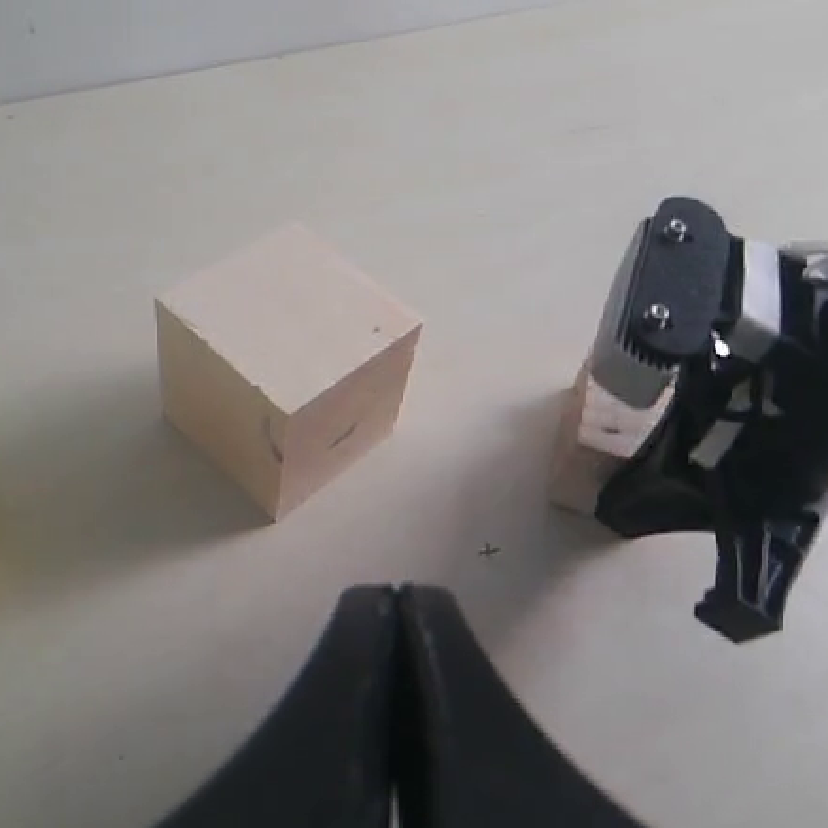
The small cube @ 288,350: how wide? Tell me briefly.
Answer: From the image, the width of the small cube @ 288,350 is estimated at 4.5 inches.
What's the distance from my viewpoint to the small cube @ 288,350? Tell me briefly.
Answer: Relative to the camera, the small cube @ 288,350 sits at a depth of 14.6 inches.
